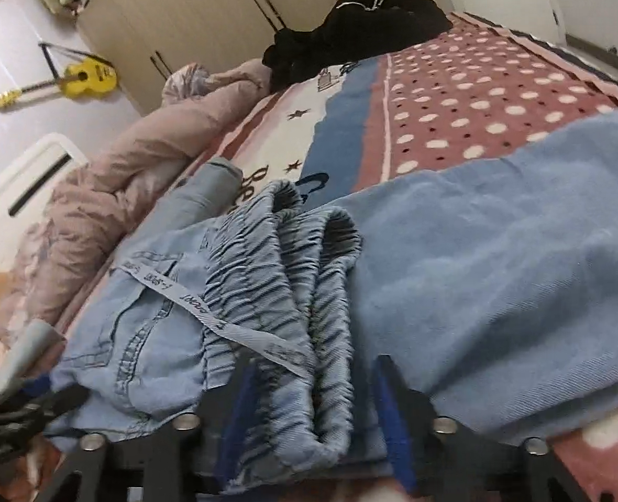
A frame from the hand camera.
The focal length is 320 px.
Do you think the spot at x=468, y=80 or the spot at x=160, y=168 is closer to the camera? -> spot at x=468, y=80
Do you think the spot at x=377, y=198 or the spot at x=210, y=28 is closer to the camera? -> spot at x=377, y=198
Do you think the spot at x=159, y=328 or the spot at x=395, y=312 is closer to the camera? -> spot at x=395, y=312
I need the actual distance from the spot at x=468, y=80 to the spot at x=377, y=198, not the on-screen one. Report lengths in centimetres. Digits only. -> 27.8
